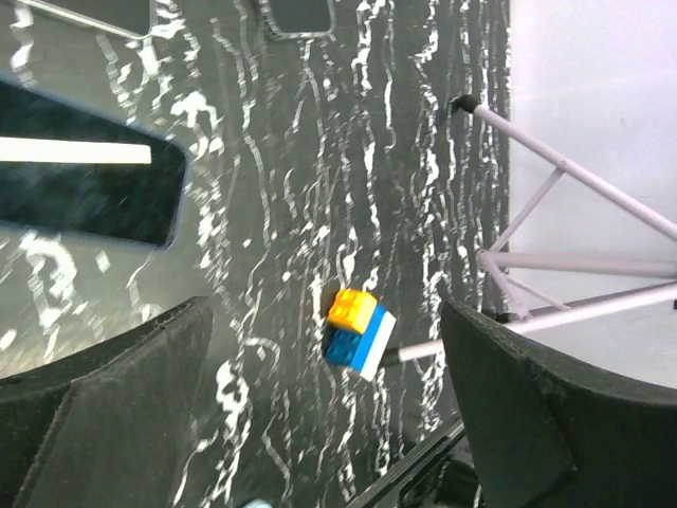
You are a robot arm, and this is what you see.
Depth ordering question: the spot at pixel 59,278 in front of the spot at pixel 278,91 relative to the camera?
a: No b: Yes
Answer: b
Camera-to-spot at pixel 113,460 range?
a: 3.2 inches b: 0.7 inches c: 1.5 inches d: 7.1 inches
Answer: a
What is the depth value of the spot at pixel 453,243?
a: 48.2 inches b: 22.0 inches
Answer: b
What's the camera depth reading for the spot at pixel 474,474?
a: 74.2 inches b: 21.4 inches c: 11.5 inches d: 39.9 inches
Answer: b
Less than 20 inches between the lens and the spot at pixel 294,42?
a: Yes b: No
Answer: a
distance camera the spot at pixel 643,319
a: 43.8 inches b: 24.2 inches c: 79.3 inches
Answer: b
How much is the distance from the spot at pixel 474,474 to the spot at pixel 59,278?
a: 21.3 inches b: 10.2 inches c: 44.5 inches
Answer: a
